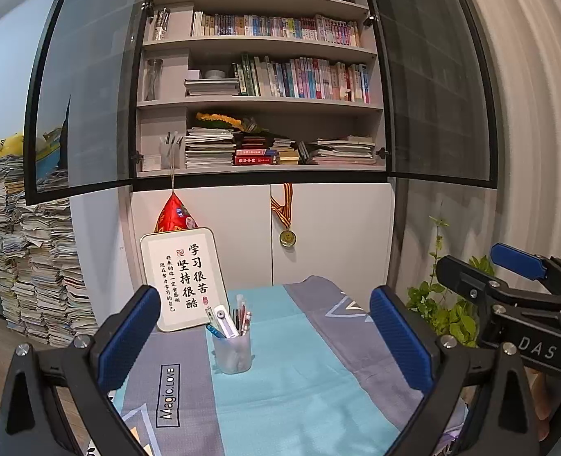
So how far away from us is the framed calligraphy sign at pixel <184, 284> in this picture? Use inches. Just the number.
22.1
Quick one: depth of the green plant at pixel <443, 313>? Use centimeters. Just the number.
67.8
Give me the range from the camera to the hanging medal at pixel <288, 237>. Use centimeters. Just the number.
91.7
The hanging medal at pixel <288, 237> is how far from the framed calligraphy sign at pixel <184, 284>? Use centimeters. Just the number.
45.0
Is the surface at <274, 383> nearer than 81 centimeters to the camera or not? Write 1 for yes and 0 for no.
1
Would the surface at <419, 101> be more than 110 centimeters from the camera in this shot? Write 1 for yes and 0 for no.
0
